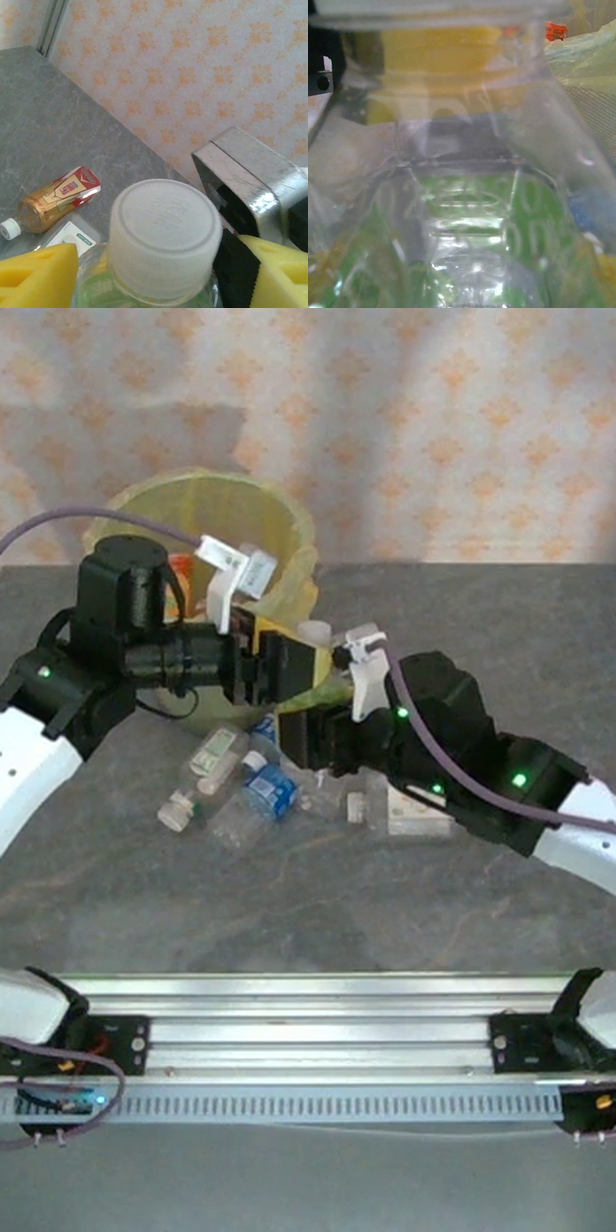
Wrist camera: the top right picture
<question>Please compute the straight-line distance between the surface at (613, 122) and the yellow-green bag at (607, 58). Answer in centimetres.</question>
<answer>roughly 11.0 centimetres</answer>
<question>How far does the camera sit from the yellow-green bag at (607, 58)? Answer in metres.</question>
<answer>roughly 0.193 metres</answer>
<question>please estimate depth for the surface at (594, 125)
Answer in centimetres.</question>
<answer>roughly 27.9 centimetres</answer>
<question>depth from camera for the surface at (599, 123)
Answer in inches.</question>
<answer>roughly 10.9 inches</answer>
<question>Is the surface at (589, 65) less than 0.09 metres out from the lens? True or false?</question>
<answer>false</answer>
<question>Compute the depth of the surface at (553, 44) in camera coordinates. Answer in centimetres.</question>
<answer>roughly 20.0 centimetres</answer>
